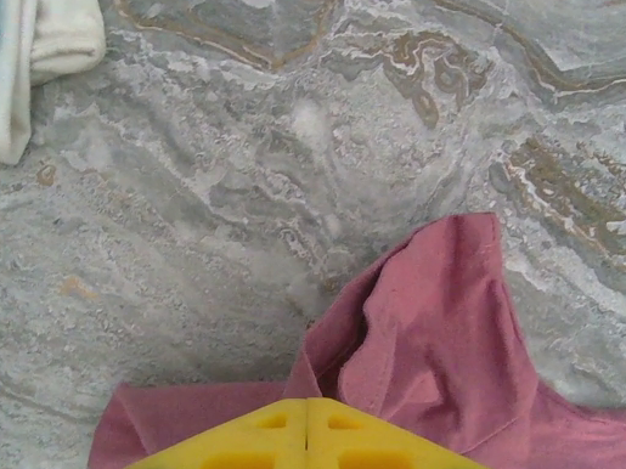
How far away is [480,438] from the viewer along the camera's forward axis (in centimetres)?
18.8

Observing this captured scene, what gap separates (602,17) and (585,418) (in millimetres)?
201

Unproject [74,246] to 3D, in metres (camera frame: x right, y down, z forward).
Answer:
(-0.094, 0.005, 0.185)

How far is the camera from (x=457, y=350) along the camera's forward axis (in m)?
0.196

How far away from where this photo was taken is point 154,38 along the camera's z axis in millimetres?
207

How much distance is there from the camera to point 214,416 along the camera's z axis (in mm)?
173

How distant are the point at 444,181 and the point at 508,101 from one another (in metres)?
0.055

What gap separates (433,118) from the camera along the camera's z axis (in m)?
0.224

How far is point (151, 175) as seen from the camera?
0.196 m

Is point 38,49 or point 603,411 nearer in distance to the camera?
point 38,49

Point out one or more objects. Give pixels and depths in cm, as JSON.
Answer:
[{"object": "white shirt", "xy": [15, 77], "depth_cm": 17.5}, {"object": "maroon t-shirt", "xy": [439, 344], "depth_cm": 19.6}]

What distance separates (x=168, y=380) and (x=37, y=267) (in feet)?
0.221

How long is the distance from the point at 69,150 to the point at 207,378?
108 mm

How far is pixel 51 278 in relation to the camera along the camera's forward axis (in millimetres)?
181

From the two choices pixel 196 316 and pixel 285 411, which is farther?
pixel 196 316

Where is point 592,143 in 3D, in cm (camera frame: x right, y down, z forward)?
(13.7, -4.4, 23.8)

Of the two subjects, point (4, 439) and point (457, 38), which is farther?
point (457, 38)

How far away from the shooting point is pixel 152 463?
0.065 meters
